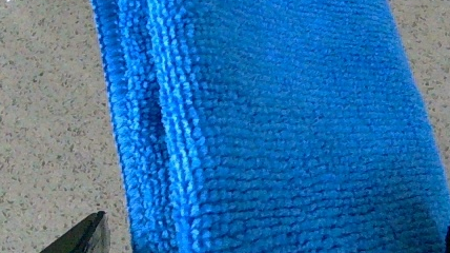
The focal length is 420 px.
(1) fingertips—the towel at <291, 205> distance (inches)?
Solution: 0.7 inches
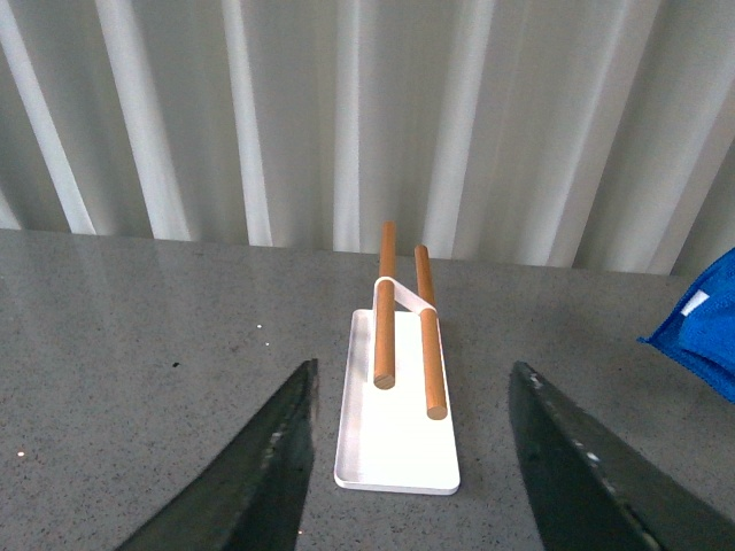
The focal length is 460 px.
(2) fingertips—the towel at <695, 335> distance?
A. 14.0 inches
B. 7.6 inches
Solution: A
